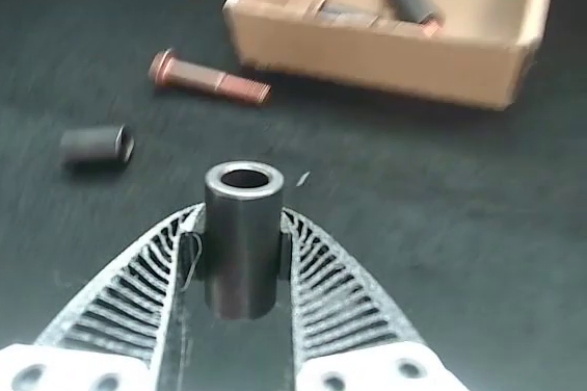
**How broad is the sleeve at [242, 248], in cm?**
About 2.0 cm.

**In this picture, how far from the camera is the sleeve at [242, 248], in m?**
About 0.115 m.

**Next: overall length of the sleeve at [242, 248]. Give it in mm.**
About 42 mm.

